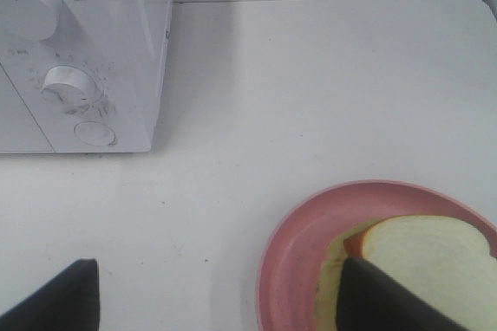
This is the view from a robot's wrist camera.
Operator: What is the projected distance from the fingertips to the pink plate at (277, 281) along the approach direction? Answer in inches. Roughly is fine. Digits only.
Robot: 8
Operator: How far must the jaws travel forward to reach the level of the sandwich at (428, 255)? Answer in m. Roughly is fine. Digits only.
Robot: 0.16
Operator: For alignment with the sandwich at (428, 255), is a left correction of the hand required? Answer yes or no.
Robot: No.
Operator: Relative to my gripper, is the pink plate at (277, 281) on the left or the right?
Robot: right
